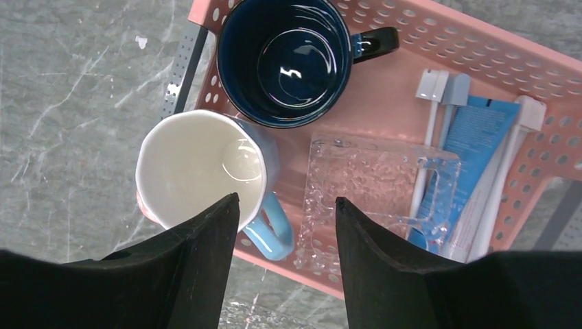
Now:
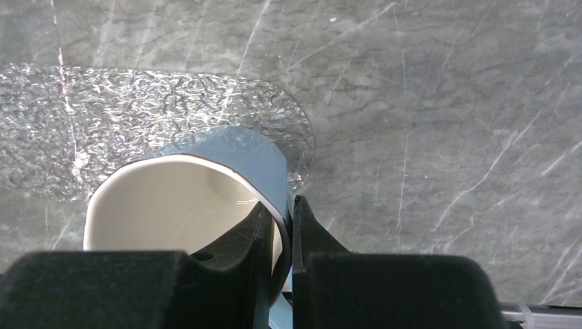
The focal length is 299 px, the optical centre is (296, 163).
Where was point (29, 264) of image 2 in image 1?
on the gripper
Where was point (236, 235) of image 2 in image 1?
on the gripper
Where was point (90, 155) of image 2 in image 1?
out of view
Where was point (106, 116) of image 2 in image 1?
out of view
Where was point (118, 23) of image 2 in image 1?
[306, 292]
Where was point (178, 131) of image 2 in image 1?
out of view
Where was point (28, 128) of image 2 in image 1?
out of view
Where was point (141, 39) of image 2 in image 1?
[317, 305]
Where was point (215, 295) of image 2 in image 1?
on the gripper
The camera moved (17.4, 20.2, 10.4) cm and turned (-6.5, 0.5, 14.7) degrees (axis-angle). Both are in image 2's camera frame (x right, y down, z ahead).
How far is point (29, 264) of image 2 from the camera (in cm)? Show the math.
Match in image 1: it moves with the camera, so can't triangulate
Estimated depth ≈ 3.3 cm
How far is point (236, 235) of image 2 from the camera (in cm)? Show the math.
Match in image 1: it moves with the camera, so can't triangulate
Estimated depth ≈ 9.2 cm
